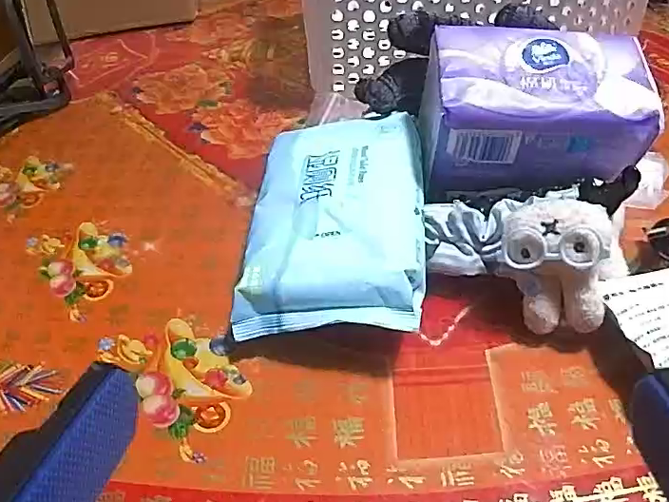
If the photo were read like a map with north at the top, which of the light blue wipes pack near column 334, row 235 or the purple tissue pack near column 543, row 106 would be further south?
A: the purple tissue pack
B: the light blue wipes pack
B: the light blue wipes pack

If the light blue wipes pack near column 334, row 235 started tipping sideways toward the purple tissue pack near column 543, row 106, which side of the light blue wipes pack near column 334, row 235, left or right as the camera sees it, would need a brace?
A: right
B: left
A: right

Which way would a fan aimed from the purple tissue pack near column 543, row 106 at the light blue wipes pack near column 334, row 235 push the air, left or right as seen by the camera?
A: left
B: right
A: left

